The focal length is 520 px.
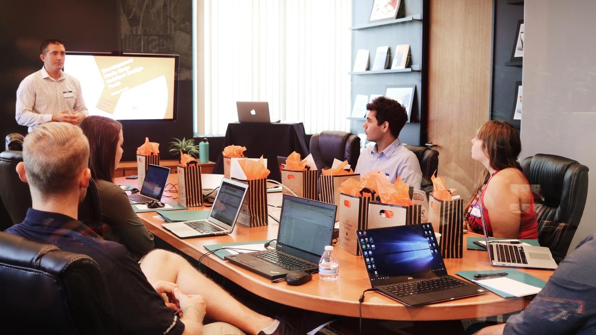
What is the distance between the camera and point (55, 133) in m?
1.49

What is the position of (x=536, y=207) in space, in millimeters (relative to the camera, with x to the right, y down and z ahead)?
(1156, 195, 2545)

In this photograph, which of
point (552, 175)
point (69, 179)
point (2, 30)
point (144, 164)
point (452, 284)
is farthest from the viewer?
point (2, 30)

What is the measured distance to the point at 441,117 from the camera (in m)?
5.19

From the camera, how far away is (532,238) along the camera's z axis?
8.11ft

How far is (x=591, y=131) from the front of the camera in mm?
2076

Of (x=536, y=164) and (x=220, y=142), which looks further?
(x=220, y=142)

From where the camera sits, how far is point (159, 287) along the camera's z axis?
1.92 meters

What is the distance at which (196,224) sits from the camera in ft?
8.66

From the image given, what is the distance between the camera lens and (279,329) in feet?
6.48

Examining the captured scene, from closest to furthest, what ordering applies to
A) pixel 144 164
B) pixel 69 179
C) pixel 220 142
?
pixel 69 179 → pixel 144 164 → pixel 220 142

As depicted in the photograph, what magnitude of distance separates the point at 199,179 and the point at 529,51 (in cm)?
191

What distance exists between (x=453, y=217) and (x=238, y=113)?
3932mm

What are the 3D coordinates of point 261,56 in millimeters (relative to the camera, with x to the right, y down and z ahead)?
(-442, -1365, 6418)

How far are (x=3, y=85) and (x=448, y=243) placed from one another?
15.3 ft

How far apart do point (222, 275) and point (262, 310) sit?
0.21 meters

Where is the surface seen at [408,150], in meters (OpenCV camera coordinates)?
(0.75, -0.11, 3.54)

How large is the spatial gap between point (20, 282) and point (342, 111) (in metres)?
5.68

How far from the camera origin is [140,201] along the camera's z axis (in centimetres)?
322

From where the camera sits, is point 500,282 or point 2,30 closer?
point 500,282

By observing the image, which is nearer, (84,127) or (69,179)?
(69,179)

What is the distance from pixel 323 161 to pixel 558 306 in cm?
297

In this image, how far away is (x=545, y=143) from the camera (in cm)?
241
